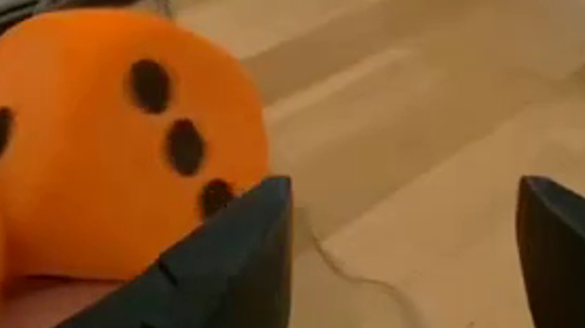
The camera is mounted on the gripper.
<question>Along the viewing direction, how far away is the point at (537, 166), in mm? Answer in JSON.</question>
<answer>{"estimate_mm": 387}</answer>
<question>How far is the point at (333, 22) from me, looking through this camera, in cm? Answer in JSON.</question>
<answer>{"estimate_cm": 49}</answer>
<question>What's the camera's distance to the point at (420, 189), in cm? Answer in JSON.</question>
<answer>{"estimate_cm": 37}</answer>
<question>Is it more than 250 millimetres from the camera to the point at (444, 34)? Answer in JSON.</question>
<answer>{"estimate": true}</answer>
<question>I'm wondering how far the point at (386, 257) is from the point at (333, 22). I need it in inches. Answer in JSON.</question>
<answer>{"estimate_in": 8}</answer>
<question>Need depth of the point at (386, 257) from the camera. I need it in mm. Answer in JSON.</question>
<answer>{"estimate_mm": 334}</answer>
